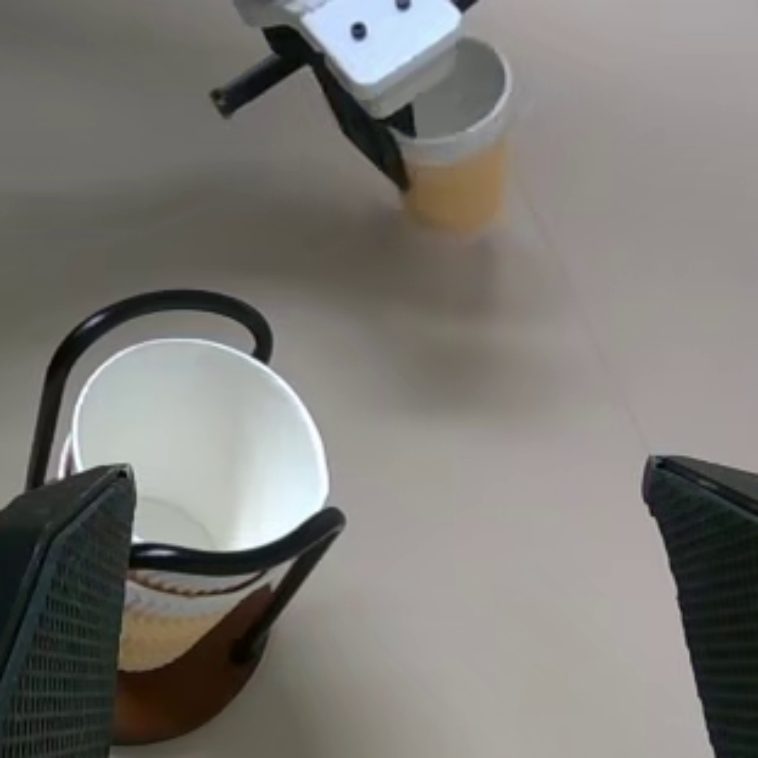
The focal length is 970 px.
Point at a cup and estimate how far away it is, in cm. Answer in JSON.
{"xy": [459, 145], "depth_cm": 43.0}
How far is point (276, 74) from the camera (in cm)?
40.9
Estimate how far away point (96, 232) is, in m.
0.427
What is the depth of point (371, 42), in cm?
35.5
